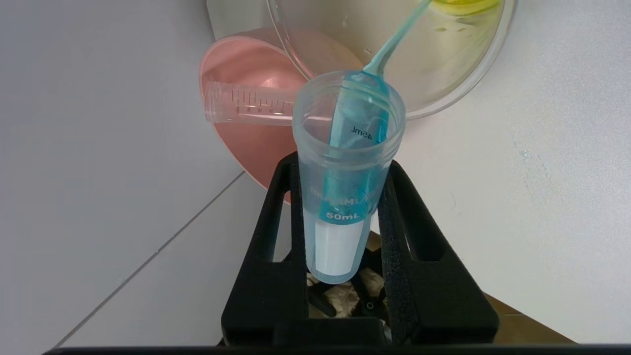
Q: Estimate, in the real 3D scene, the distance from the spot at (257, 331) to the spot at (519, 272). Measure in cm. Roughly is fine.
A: 31 cm
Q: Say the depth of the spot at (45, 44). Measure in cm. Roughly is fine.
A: 21 cm
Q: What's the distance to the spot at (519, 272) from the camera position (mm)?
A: 288 mm
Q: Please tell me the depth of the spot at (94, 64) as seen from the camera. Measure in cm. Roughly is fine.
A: 24 cm
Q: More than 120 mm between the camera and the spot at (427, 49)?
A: Yep
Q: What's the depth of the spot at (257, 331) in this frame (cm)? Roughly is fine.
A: 7 cm
